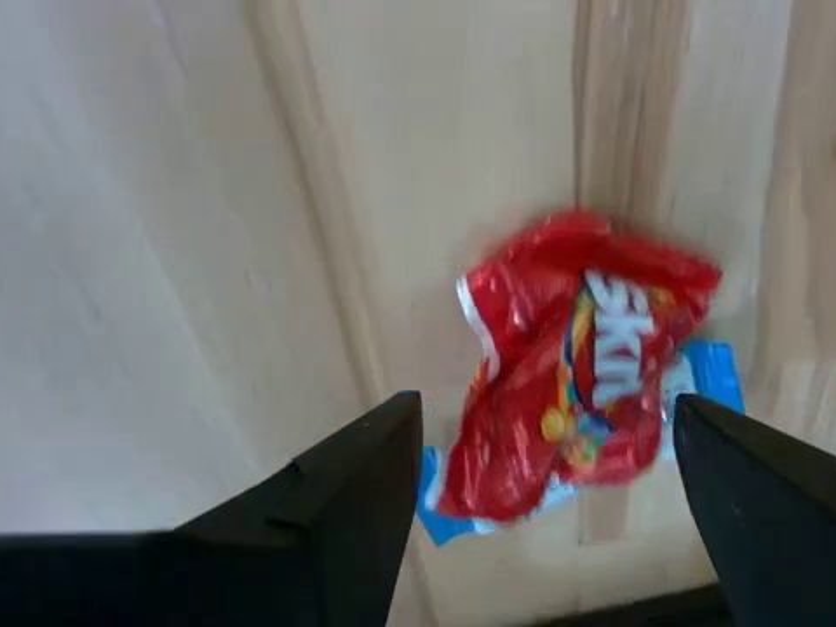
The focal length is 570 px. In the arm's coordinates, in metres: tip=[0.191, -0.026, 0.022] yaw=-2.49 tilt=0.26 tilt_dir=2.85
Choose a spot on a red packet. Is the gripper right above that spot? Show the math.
Red packet: pixel (577, 370)
Spot straight below the gripper: (544, 394)
Offset right in the picture ≈ 0.007 m
Offset up in the picture ≈ 0.003 m
Picture right, in the arm's axes = (cos(yaw), sin(yaw)) = (cos(-2.49), sin(-2.49)) = (-0.795, -0.606)
Picture up, in the arm's axes = (-sin(yaw), cos(yaw)) = (0.606, -0.795)
Move = offset right × picture right + offset up × picture up = 0.007 × (-0.795, -0.606) + 0.003 × (0.606, -0.795) = (-0.004, -0.007) m
New position = tip + move = (0.191, -0.026) + (-0.004, -0.007) = (0.187, -0.033) m
Length of the move = √((-0.004)² + (-0.007)²) = 0.008 m
Lined up (within 0.02 m)? 0.008 < 0.02, so yes
